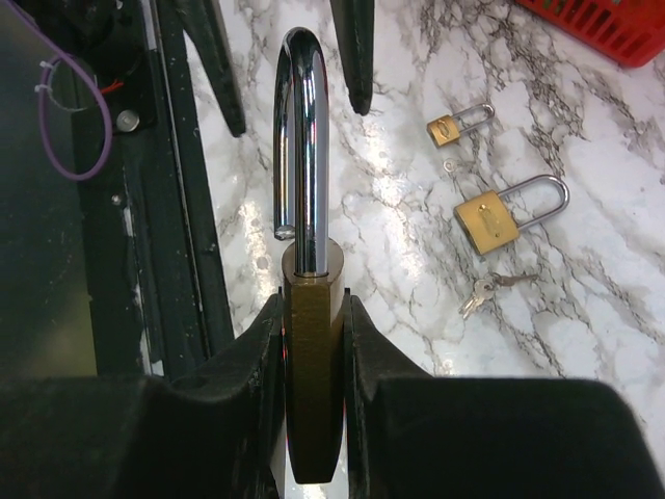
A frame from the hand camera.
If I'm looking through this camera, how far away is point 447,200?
17.4 in
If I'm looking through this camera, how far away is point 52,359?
18.0 in
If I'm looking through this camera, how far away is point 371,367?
3.3 in
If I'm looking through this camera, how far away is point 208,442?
1.5 in
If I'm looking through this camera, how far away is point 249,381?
3.0 in
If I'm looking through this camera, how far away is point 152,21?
21.2 in
